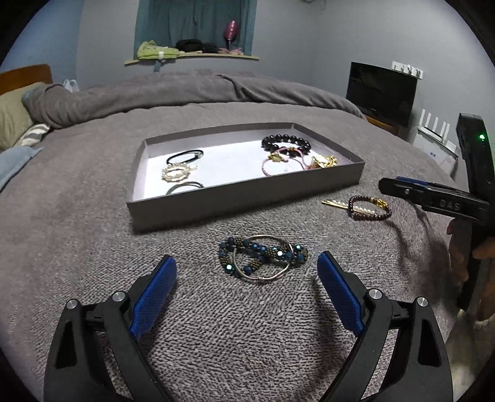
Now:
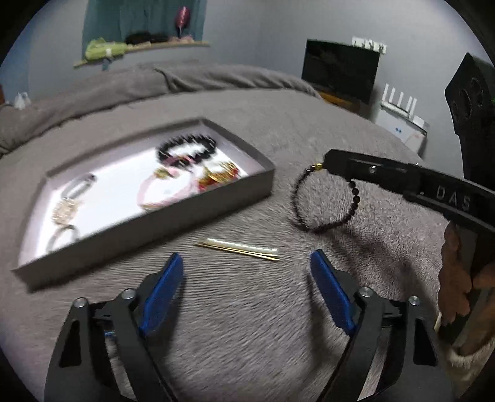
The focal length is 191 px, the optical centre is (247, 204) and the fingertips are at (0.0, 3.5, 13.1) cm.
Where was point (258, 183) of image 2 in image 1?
[356, 171]
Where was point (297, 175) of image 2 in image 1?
[371, 174]
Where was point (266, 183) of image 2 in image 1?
[359, 172]
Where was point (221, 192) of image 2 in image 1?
[330, 171]
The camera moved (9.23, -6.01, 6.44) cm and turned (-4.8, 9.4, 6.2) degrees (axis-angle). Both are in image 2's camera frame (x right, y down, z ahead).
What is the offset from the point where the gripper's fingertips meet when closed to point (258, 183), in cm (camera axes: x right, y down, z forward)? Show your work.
Match in image 1: (356, 171)
Lens distortion: too large to triangulate
Depth ≈ 17.8 cm
Right of the camera = (x - centre x) · depth / focal length = (258 - 247) · 17.8 / 191 = 1.0 cm
Down from the camera = (y - centre y) · depth / focal length = (183 - 204) · 17.8 / 191 = -2.0 cm
From the fingertips = (right, down, depth) - fingertips = (1.0, -2.0, 17.8) - (0.0, 3.5, 13.1) = (1.0, -5.5, 4.7) cm
Between the fingers? no
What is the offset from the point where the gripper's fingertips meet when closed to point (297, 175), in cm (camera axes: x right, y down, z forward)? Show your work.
Match in image 1: (371, 174)
Lens distortion: too large to triangulate
Depth ≈ 23.3 cm
Right of the camera ≈ 6.2 cm
Down from the camera ≈ -3.7 cm
From the fingertips = (right, down, depth) - fingertips = (6.2, -3.7, 23.3) - (0.0, 3.5, 13.1) = (6.2, -7.2, 10.2) cm
Between the fingers? no
